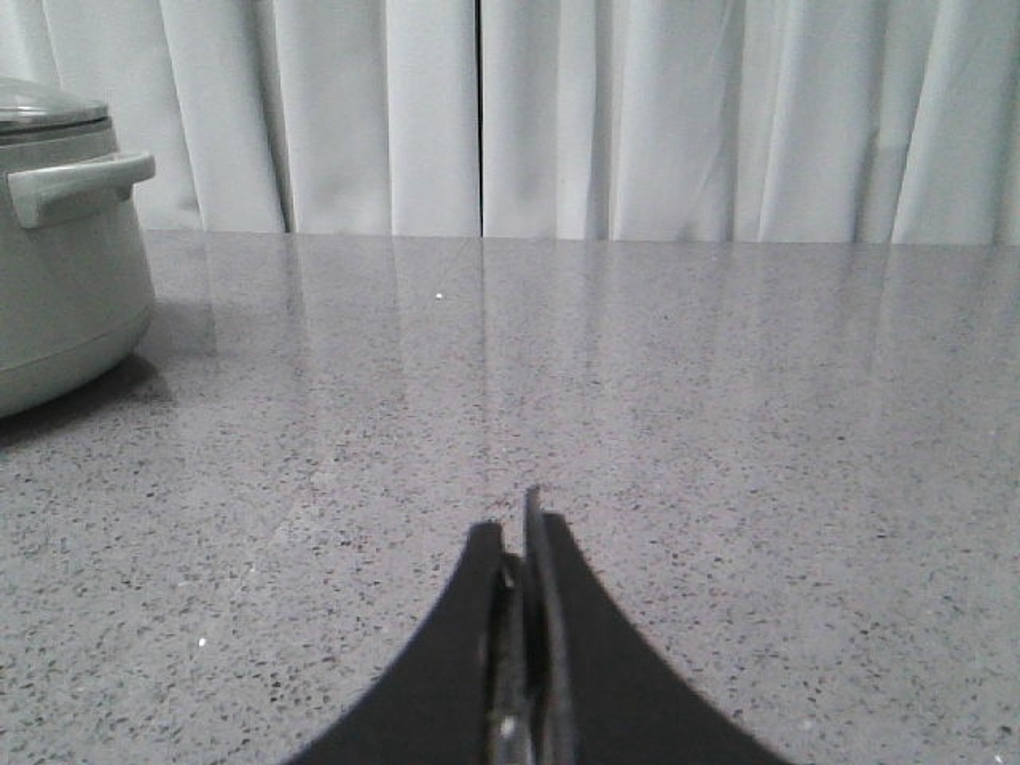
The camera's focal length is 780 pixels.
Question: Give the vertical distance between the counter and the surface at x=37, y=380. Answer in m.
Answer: Its height is 0.028m.

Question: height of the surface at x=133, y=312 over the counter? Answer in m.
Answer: Its height is 0.041m.

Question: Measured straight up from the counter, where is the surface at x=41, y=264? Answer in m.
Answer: Its height is 0.081m.

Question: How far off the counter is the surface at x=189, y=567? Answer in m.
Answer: It's 0.000m up.

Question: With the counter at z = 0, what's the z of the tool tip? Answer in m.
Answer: The tips are 0.099m up.

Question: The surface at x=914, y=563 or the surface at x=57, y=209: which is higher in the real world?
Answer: The surface at x=57, y=209 is higher.

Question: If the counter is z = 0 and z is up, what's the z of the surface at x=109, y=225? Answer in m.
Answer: Its height is 0.091m.

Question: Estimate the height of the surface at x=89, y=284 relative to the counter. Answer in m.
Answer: Its height is 0.065m.

